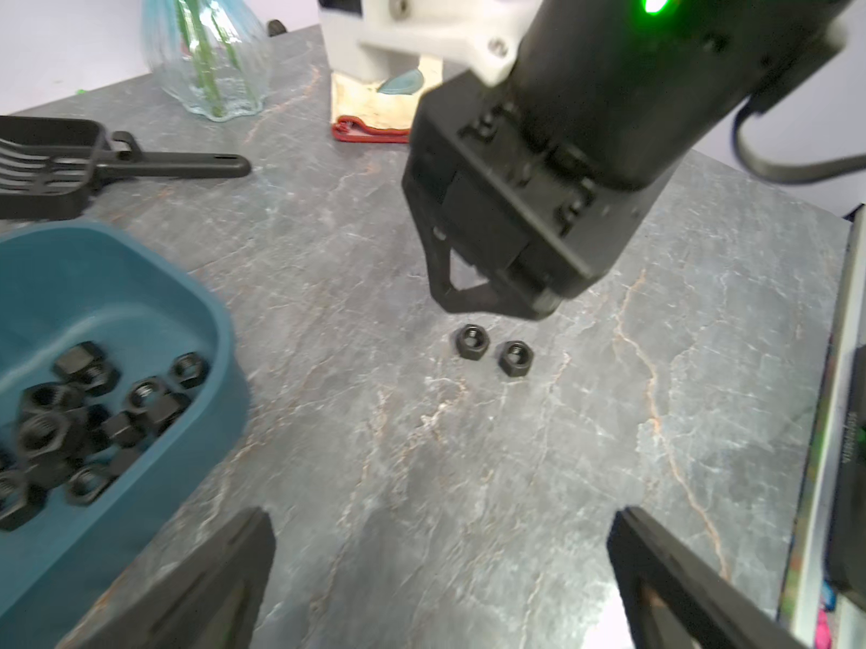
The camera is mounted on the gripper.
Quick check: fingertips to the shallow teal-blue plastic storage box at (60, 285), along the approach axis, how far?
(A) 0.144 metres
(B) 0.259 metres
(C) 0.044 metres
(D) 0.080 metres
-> A
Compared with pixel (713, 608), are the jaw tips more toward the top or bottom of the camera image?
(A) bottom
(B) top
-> B
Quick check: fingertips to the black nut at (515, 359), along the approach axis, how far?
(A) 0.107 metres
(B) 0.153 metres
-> B
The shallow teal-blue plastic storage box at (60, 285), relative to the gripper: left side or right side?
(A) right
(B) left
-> B
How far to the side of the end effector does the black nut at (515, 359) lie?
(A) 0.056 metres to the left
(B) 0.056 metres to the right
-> B
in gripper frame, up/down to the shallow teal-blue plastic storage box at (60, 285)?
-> 0.006 metres up.
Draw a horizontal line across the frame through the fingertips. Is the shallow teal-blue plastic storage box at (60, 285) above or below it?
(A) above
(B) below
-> A
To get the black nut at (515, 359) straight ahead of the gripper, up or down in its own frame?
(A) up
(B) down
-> B
